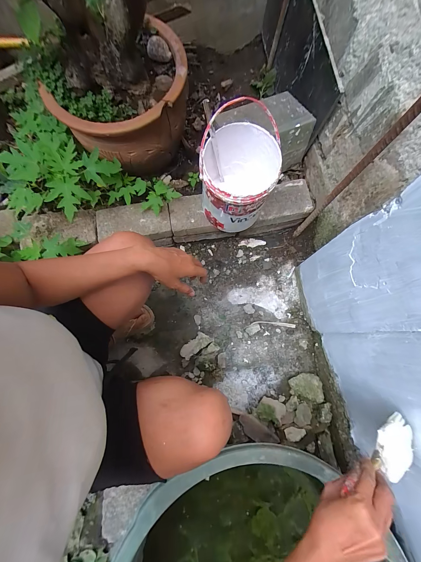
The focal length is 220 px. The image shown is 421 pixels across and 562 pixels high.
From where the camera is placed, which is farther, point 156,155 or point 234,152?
point 156,155

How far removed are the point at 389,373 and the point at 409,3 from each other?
28.76 inches

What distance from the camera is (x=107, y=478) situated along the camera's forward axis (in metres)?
0.404

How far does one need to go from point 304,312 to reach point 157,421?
0.544 meters

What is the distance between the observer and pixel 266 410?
642 millimetres

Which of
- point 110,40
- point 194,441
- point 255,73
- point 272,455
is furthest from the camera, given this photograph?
point 255,73

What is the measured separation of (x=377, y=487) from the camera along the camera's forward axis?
0.964 feet

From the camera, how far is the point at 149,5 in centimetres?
63.7

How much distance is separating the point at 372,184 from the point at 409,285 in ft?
0.768

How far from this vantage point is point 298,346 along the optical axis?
0.718m

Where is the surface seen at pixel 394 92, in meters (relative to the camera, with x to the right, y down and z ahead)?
(0.348, -0.356, 0.423)

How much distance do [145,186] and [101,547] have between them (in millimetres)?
965

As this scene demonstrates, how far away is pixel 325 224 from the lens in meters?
0.654

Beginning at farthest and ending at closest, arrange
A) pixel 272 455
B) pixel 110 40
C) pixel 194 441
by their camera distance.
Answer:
1. pixel 110 40
2. pixel 272 455
3. pixel 194 441

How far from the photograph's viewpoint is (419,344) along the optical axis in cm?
36.7

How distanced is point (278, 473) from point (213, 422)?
0.401 meters

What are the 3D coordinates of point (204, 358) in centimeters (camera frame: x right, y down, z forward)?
(-1.7, 23.2, 66.4)

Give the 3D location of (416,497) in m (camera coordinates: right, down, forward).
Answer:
(0.379, 0.398, 0.411)

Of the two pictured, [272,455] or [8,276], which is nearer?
[8,276]

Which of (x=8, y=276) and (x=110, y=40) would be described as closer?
(x=8, y=276)

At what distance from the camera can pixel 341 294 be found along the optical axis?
0.510 m

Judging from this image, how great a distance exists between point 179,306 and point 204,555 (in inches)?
24.36

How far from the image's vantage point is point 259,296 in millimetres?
754
